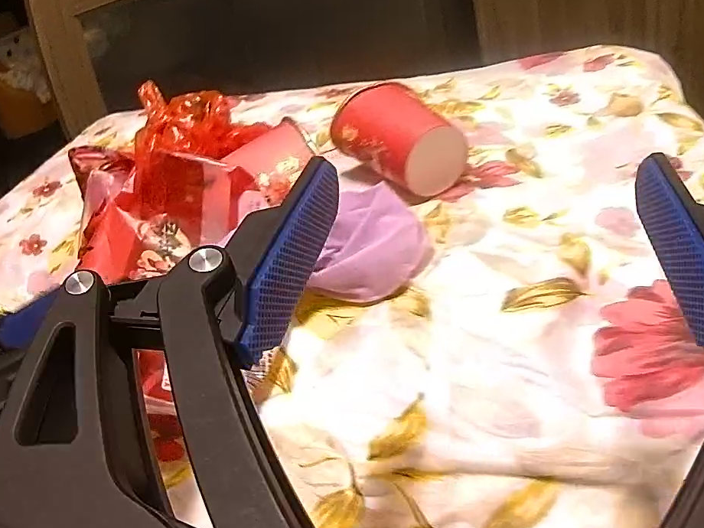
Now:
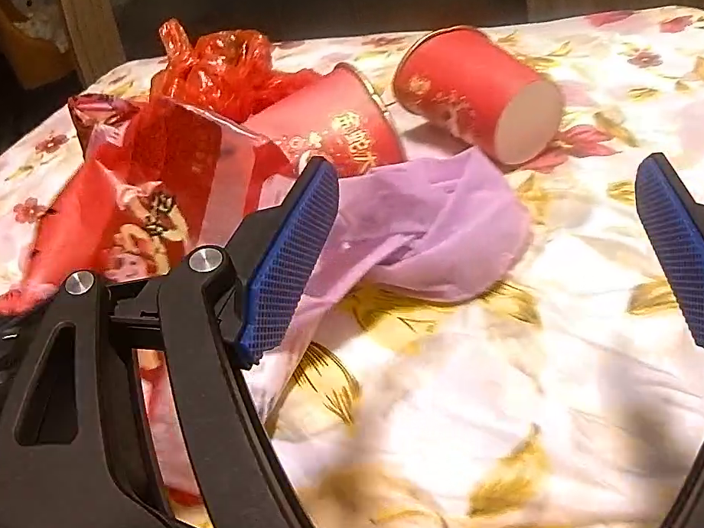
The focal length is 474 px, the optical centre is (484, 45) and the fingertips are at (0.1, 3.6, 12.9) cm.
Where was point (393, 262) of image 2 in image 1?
[319, 270]
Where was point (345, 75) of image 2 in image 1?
[288, 127]
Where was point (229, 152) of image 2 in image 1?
[211, 182]
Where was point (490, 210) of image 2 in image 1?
[393, 231]
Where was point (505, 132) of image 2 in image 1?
[413, 170]
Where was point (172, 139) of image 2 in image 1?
[168, 179]
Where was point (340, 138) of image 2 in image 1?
[283, 178]
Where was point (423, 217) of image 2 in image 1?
[341, 236]
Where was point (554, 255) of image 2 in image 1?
[448, 267]
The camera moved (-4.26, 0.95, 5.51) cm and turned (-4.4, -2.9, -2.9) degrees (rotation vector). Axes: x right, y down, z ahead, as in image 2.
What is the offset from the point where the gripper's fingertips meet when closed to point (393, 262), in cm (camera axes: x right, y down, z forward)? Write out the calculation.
Match in image 1: (319, 270)
Lens distortion: too large to triangulate
Estimated depth ≈ 16.6 cm
Right of the camera ≈ -3.5 cm
Down from the camera ≈ 8.4 cm
From the fingertips = (right, down, depth) - fingertips = (-3.5, 8.4, 16.6) - (0.1, 3.6, 12.9) = (-3.6, 4.8, 3.7) cm
Would the fingertips close on that exact spot? no
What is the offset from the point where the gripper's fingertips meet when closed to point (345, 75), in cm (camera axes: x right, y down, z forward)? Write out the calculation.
Match in image 1: (288, 127)
Lens distortion: too large to triangulate
Estimated depth ≈ 25.2 cm
Right of the camera ≈ -7.6 cm
Down from the camera ≈ 1.7 cm
From the fingertips = (right, down, depth) - fingertips = (-7.6, 1.7, 25.2) - (0.1, 3.6, 12.9) = (-7.7, -1.9, 12.3) cm
Would the fingertips close on that exact spot? no
